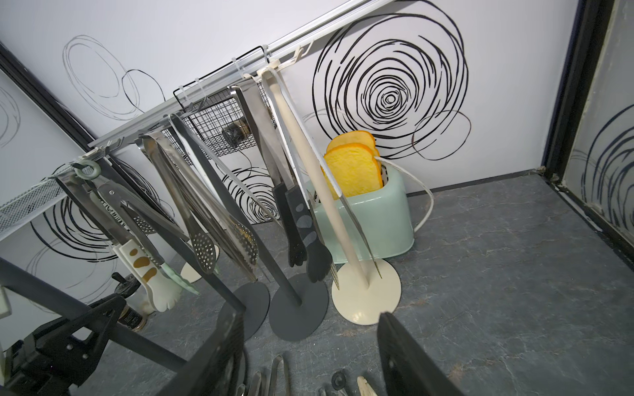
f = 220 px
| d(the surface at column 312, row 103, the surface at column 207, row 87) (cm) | 25 |
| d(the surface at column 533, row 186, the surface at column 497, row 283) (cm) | 25 |
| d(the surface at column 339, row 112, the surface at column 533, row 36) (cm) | 36 |
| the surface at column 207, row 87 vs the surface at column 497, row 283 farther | surface at column 207, row 87 |
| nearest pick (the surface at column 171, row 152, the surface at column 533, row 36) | surface at column 171, row 152 |
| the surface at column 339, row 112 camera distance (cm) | 54 |
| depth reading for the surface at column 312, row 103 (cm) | 54 |
